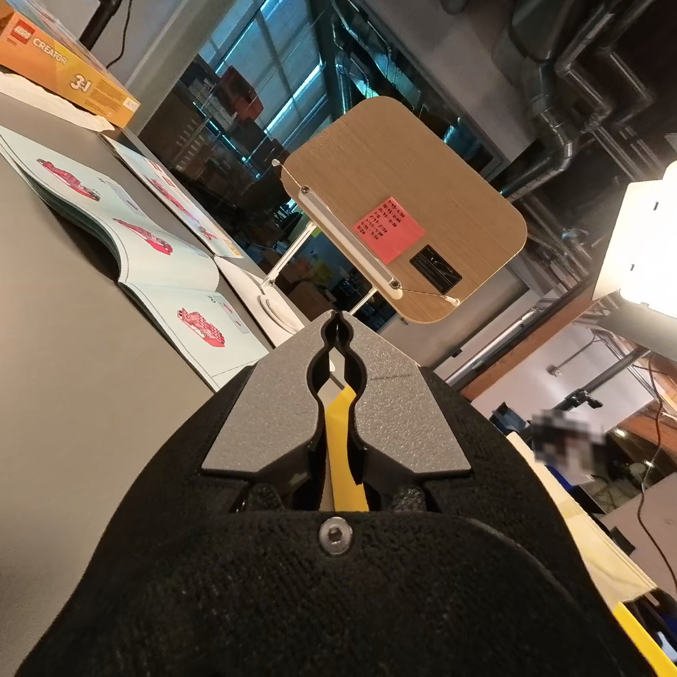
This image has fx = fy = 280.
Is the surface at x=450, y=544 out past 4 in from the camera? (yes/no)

No

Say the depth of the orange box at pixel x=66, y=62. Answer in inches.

14.8 in

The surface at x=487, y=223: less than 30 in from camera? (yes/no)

Yes

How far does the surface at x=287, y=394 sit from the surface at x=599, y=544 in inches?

9.8 in

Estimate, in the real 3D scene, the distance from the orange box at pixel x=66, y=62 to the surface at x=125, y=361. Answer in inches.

19.3 in

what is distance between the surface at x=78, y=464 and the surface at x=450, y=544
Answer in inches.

5.8 in

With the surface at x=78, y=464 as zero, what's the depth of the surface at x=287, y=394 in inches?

-1.3 in

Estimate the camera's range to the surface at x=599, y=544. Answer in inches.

7.5 in

